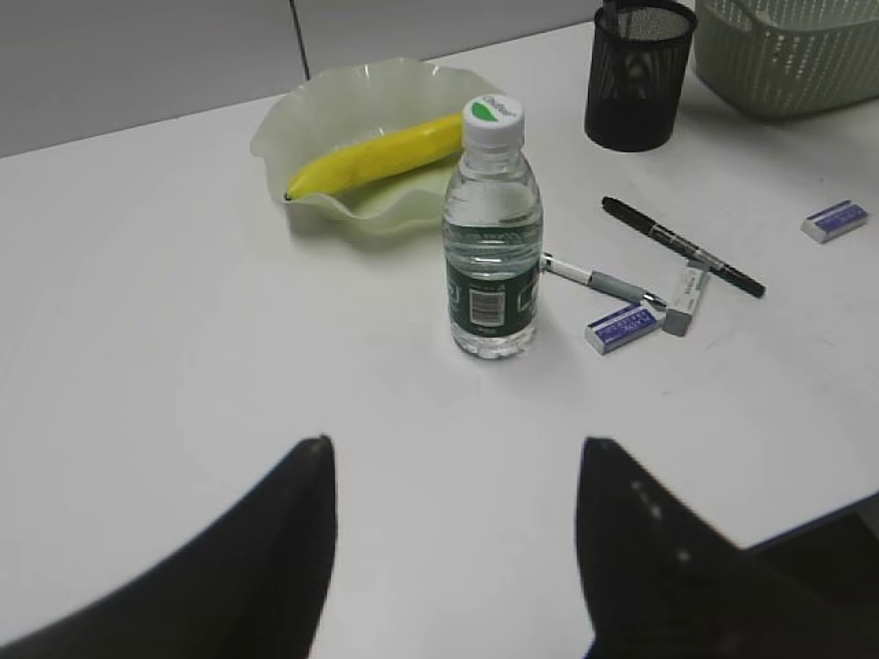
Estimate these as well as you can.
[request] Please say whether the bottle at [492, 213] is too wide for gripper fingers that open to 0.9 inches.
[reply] Yes.
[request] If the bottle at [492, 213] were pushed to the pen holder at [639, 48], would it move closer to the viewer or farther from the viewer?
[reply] Farther.
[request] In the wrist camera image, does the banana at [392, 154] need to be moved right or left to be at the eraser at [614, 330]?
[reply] Right.
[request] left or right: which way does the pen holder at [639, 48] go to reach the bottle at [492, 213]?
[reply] Left.
